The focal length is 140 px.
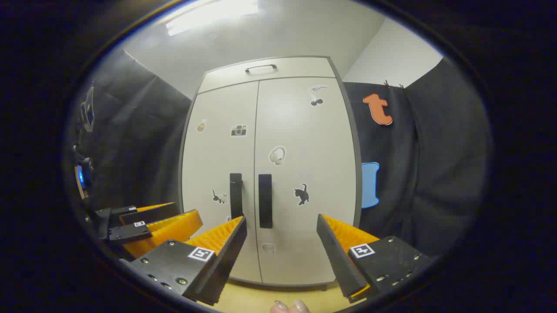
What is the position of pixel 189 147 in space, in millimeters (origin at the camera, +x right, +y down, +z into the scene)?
(-287, -45, 378)

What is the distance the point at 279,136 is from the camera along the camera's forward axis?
1.117ft

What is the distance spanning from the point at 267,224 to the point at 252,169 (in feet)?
0.502

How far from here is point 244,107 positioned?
0.375 meters

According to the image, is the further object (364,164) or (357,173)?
(364,164)

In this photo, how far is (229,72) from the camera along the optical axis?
424 millimetres

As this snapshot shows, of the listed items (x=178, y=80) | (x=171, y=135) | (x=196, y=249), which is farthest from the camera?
(x=178, y=80)

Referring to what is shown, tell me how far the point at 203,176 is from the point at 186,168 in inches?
3.10

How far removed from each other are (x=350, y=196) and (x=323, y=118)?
227mm

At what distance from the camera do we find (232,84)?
40.5 centimetres

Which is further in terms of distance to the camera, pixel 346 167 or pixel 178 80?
pixel 178 80

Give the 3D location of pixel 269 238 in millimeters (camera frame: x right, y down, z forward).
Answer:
(-27, 226, 304)

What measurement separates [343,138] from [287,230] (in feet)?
0.943

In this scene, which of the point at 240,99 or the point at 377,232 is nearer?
the point at 240,99

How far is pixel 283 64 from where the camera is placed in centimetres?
39.3

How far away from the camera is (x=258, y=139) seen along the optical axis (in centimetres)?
34.8

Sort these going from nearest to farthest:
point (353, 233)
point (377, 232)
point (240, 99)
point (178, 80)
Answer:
1. point (353, 233)
2. point (240, 99)
3. point (377, 232)
4. point (178, 80)

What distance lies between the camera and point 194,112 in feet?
1.319

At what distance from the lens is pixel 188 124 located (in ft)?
1.295

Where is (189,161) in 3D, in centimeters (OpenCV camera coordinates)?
(-28.1, 0.4, 37.0)

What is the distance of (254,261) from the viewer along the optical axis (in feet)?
0.984

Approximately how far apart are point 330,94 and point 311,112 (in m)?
0.094

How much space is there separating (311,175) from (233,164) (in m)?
0.200
